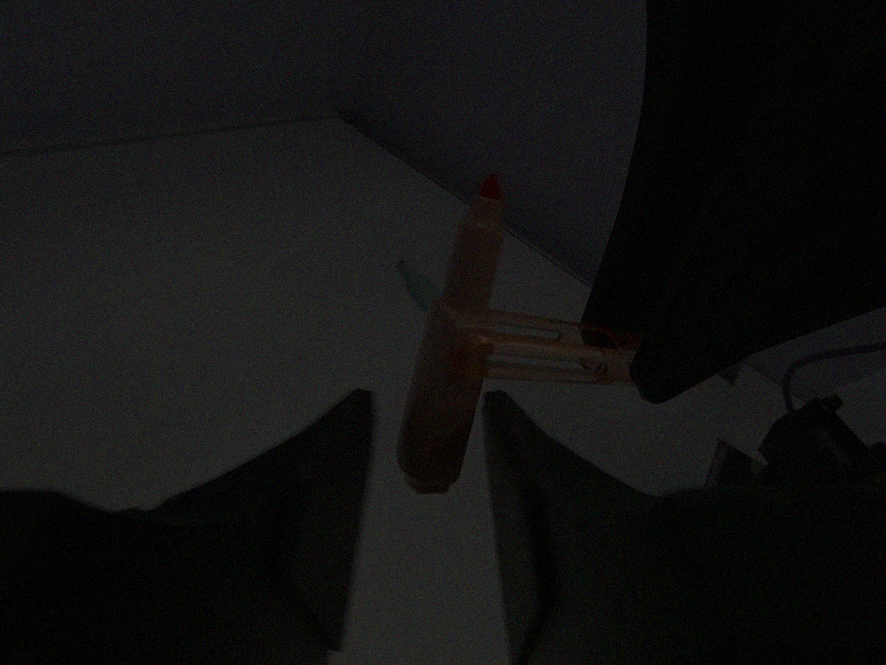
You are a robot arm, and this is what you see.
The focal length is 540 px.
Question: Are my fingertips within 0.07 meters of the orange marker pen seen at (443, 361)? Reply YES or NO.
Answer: YES

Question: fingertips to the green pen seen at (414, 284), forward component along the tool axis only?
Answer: 0.328 meters

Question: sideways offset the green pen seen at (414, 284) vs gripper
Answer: left: 0.027 meters

